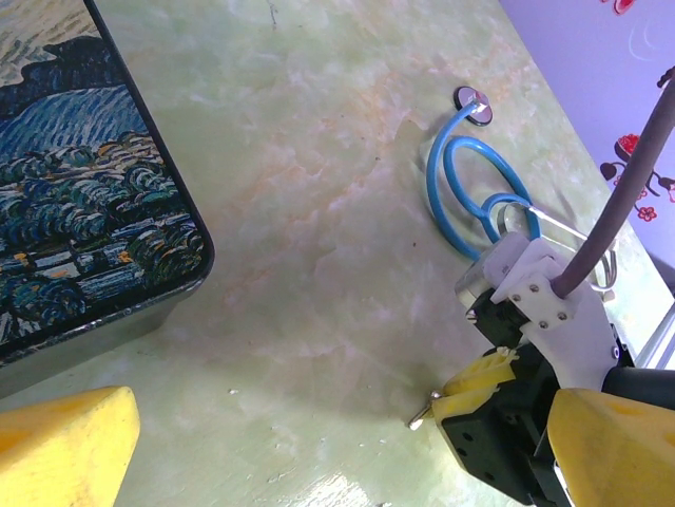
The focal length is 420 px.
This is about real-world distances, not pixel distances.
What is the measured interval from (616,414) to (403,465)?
7.58 inches

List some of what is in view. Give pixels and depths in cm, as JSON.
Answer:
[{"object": "painted tin", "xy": [85, 181], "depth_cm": 12.7}, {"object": "blue stethoscope", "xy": [456, 177], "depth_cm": 33.7}]

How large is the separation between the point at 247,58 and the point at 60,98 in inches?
7.16

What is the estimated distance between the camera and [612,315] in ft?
1.356

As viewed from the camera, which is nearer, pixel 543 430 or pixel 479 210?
pixel 543 430

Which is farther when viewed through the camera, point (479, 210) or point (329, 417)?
point (479, 210)

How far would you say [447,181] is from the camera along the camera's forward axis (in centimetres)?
34.0

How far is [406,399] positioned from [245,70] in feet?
0.800

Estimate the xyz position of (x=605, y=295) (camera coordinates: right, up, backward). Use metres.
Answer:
(0.272, -0.043, -0.416)

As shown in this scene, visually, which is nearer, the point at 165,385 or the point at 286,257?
the point at 165,385

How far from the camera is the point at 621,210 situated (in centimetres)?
16.3

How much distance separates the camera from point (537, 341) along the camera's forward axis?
17.0cm

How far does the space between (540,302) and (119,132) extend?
0.172 metres

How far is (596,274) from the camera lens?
0.423 metres

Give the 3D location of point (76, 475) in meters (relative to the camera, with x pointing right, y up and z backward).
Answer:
(-0.047, -0.040, -0.075)

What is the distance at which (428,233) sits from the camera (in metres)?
0.319

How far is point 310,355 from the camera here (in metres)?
0.238

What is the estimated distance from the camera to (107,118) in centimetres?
13.6
